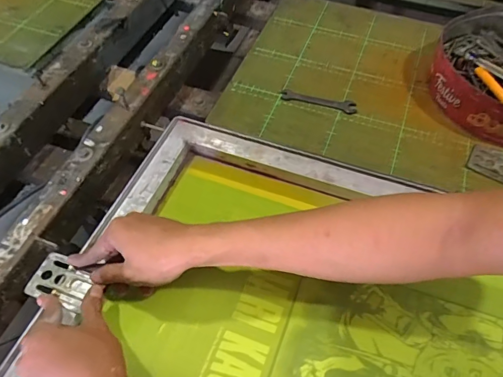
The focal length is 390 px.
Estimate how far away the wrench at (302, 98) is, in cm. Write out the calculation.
Edge pixels: (280, 94), (357, 109)
True span parallel to the image plane: about 12.9 cm
Span in the image = sqrt((357 - 280)^2 + (109 - 94)^2) = 78 px
Depth = focal length * true span / span in the image = 390 * 12.9 / 78 = 64.5 cm
